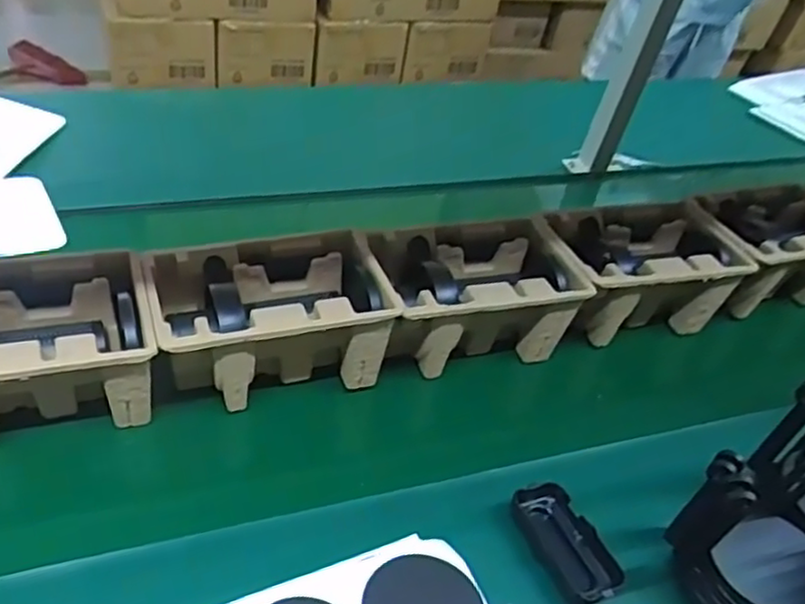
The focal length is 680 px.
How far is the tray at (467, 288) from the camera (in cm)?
73.7
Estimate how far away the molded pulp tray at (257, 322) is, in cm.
67.5
